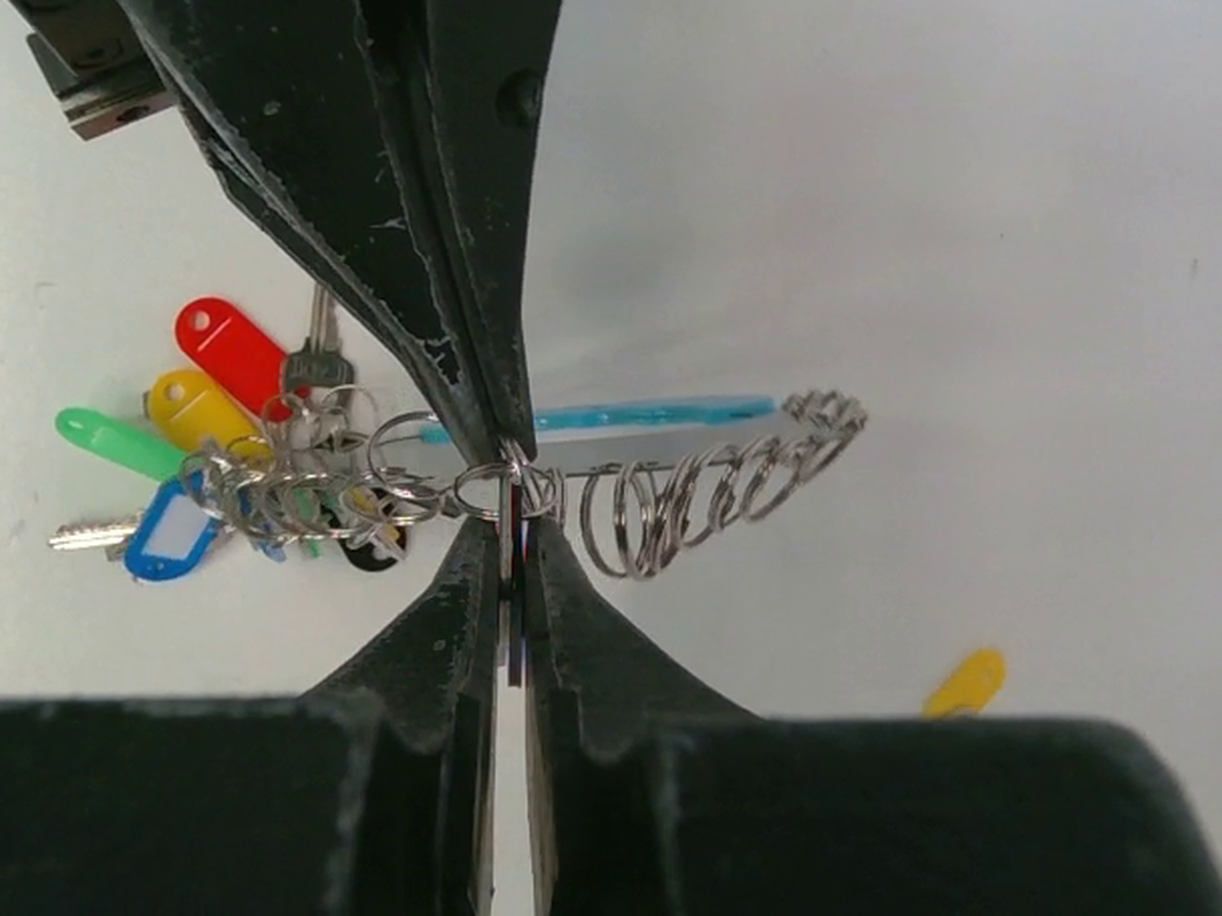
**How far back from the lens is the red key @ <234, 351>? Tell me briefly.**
It's 11.0 inches away.

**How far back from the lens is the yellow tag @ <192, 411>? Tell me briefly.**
It's 10.7 inches away.

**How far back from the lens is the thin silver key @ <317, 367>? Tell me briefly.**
It's 11.1 inches away.

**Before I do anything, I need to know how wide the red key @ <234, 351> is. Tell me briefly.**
0.8 inches wide.

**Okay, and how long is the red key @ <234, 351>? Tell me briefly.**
Roughly 1.6 inches at its longest.

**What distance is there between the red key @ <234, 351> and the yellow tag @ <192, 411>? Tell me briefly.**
approx 0.9 inches

